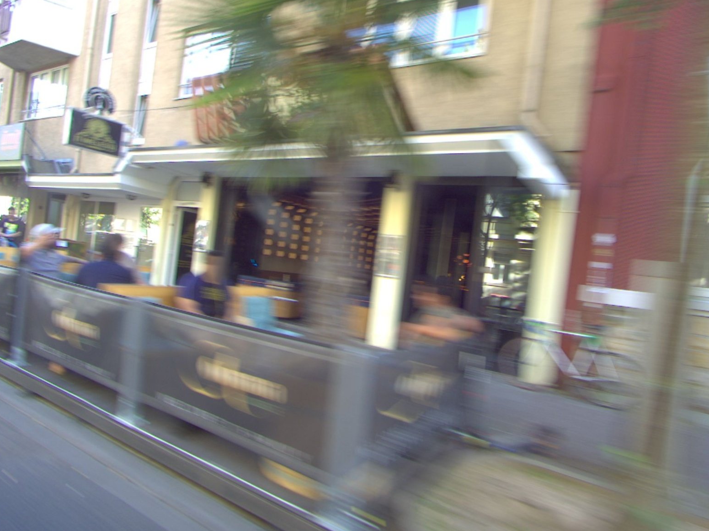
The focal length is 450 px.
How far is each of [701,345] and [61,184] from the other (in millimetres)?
13565

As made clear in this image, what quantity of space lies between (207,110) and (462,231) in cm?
1005

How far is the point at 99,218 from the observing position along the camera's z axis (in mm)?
14683

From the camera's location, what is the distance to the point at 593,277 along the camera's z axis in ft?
19.4

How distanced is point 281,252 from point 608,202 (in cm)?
808

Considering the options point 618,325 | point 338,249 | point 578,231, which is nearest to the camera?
point 338,249

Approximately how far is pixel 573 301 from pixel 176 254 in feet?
30.6

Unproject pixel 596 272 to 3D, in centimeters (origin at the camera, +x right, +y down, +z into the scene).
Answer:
(317, 9, 576)

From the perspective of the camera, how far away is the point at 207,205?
34.6 ft

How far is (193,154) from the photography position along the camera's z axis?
894 centimetres

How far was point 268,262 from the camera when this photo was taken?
1175 cm

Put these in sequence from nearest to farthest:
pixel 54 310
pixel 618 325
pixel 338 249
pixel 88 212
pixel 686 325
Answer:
pixel 686 325 → pixel 338 249 → pixel 54 310 → pixel 618 325 → pixel 88 212

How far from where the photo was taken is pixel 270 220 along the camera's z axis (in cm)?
1144

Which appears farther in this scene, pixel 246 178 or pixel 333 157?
pixel 246 178

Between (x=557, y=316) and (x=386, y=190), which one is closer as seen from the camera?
(x=557, y=316)

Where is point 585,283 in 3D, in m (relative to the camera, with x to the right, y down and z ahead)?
(3.13, 0.23, 5.97)

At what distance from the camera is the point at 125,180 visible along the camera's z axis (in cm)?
1056

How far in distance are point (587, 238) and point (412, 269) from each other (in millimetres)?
2799

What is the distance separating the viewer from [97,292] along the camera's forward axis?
4.20 m

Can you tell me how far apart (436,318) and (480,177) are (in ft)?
14.5

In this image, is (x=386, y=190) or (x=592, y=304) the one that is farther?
(x=386, y=190)

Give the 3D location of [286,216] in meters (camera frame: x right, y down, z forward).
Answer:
(-1.76, -1.23, 11.85)

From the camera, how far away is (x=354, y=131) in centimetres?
246
